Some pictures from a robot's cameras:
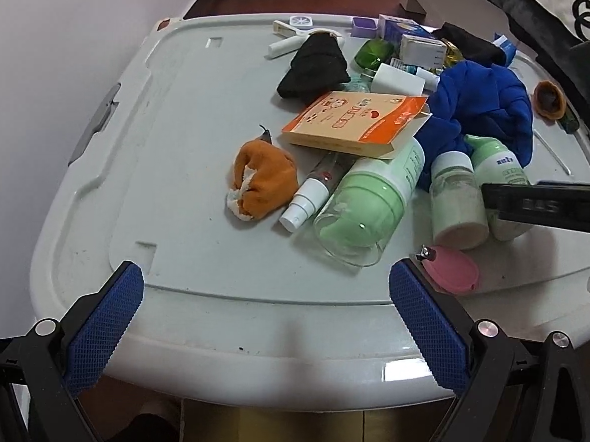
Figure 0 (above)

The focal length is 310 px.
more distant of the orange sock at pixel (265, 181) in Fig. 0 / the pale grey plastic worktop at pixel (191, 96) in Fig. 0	the pale grey plastic worktop
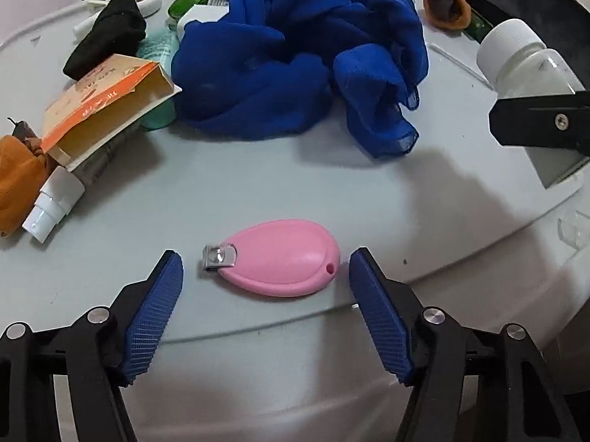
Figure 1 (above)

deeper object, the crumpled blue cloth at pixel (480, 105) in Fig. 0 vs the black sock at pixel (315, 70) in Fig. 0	the black sock
